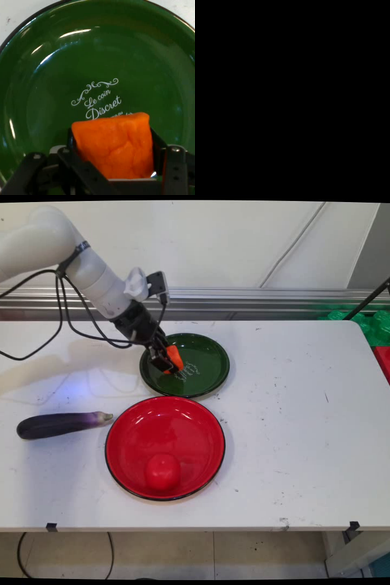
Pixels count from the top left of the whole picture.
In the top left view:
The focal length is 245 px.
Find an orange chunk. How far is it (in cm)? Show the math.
Location: (114, 144)
Opposite edges: (80, 154), (152, 143)
Apparent size = √((152 − 80)² + (154 − 143)²) = 73 px
Physical size ≈ 4.6 cm
Depth = focal length × physical size ÷ apparent size = 245 × 4.6 ÷ 73 = 15.4 cm
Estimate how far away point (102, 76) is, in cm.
25.2
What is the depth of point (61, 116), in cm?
24.5
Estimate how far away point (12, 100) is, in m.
0.24
